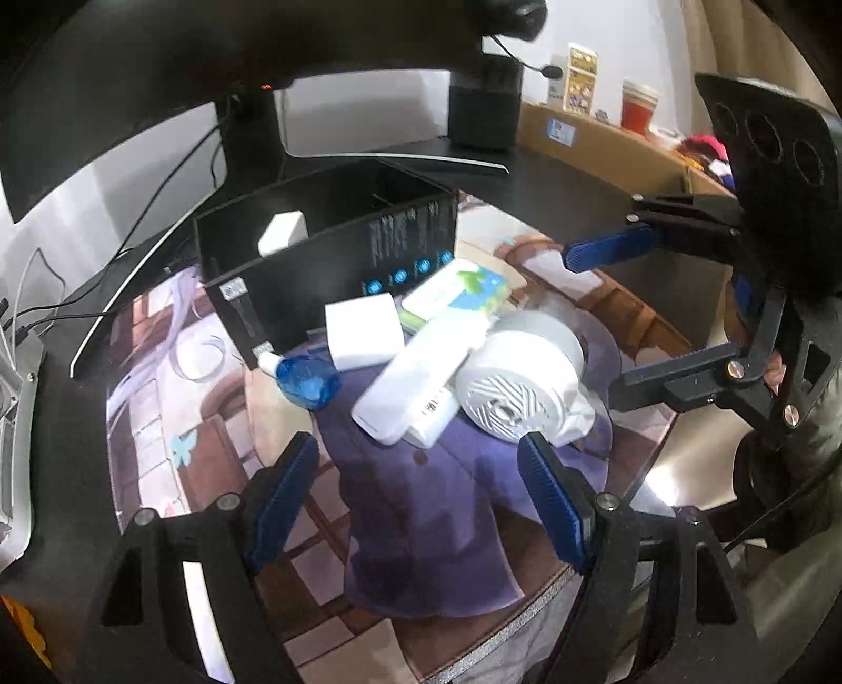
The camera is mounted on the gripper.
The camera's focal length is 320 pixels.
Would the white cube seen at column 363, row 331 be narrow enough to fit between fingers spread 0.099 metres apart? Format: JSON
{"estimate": true}
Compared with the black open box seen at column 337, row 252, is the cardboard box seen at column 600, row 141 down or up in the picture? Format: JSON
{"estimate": "up"}
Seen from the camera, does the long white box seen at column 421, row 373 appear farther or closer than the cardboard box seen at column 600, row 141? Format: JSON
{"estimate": "closer"}
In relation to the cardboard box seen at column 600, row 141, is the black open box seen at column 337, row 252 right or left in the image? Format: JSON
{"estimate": "left"}
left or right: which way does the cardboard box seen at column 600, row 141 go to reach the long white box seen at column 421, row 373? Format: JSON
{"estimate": "left"}
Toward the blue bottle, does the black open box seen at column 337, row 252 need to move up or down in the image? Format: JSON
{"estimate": "down"}
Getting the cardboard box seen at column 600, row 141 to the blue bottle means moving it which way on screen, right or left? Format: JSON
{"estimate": "left"}
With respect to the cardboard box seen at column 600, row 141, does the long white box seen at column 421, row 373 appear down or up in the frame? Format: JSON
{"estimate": "down"}
